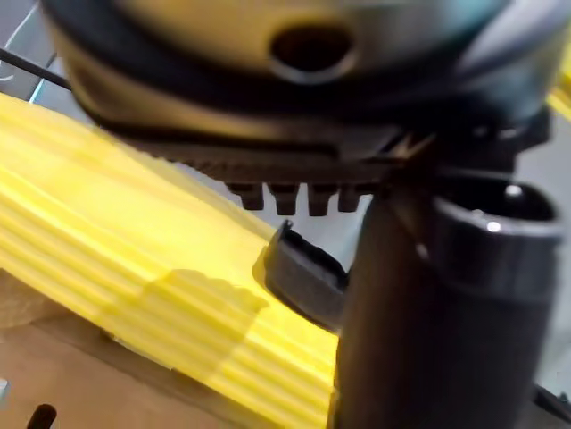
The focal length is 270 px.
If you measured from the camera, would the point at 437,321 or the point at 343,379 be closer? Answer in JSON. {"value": "point at 437,321"}
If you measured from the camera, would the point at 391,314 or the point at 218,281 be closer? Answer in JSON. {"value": "point at 391,314"}
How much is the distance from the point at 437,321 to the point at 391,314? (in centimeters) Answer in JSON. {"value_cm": 0.8}
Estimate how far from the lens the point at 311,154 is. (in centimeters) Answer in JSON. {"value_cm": 5.3}
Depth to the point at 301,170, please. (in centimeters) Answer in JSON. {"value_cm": 5.8}
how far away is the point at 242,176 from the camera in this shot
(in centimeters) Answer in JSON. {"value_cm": 6.5}
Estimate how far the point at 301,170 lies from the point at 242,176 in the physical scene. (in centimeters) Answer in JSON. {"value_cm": 1.6}
